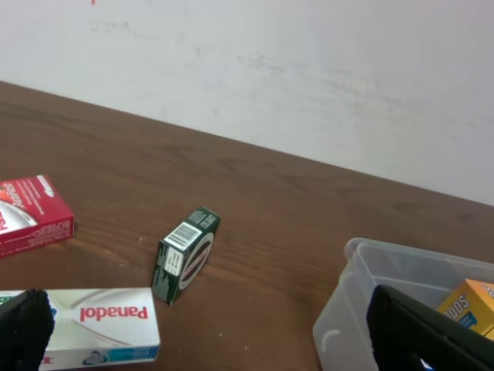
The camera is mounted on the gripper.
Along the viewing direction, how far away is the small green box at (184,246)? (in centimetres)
That's 26.1 cm.

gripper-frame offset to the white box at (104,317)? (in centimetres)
About 6.8 cm left, 11.4 cm down and 9.9 cm forward.

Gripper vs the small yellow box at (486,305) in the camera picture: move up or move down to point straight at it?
That's a move down.

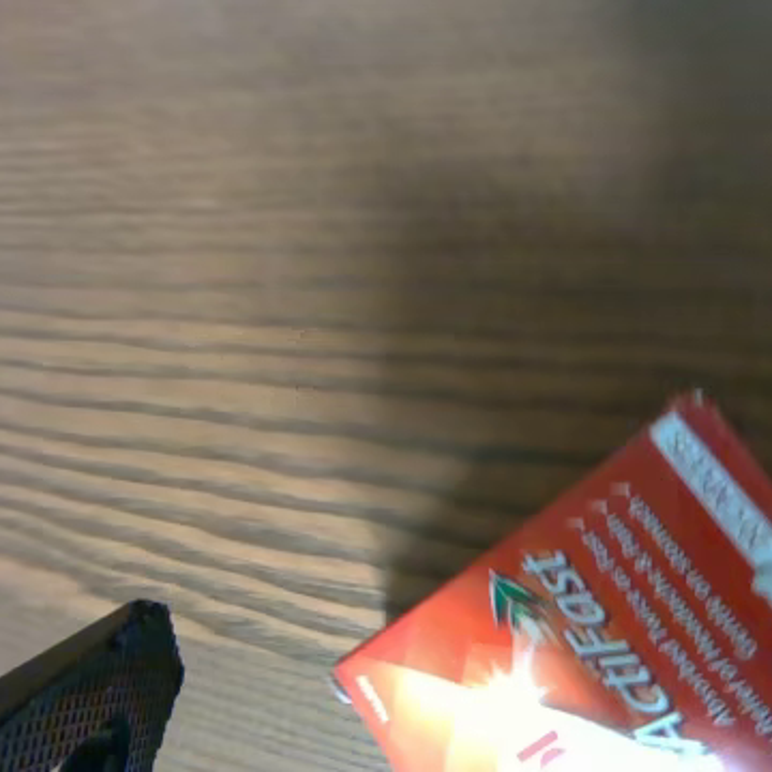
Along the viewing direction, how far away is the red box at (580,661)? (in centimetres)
That's 12.1 cm.

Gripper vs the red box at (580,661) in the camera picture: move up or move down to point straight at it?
That's a move down.

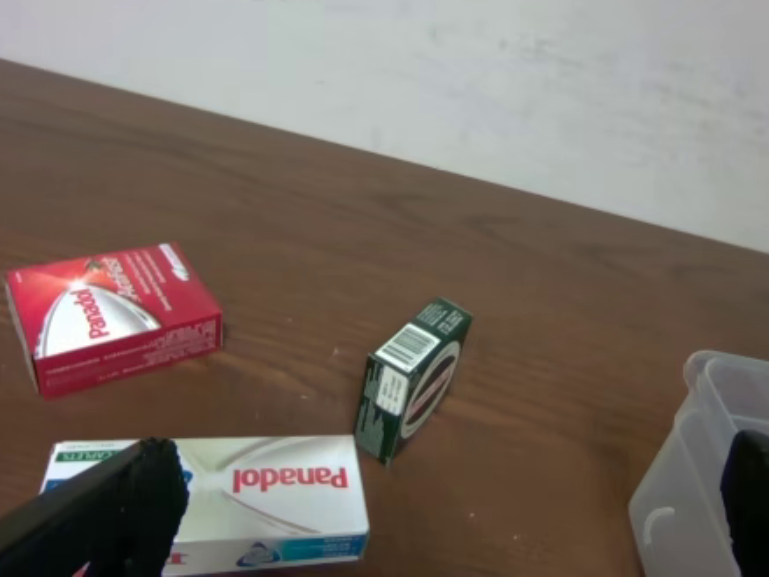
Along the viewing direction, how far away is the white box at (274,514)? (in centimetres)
That's 22.4 cm.

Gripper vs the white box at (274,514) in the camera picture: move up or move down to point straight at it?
That's a move down.

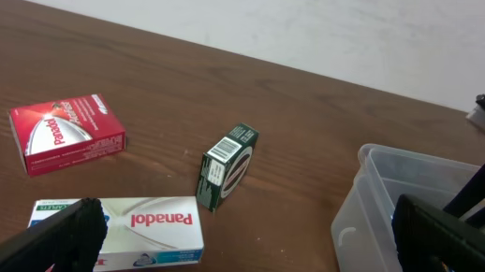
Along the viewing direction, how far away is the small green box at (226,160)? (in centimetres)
That's 26.0 cm.

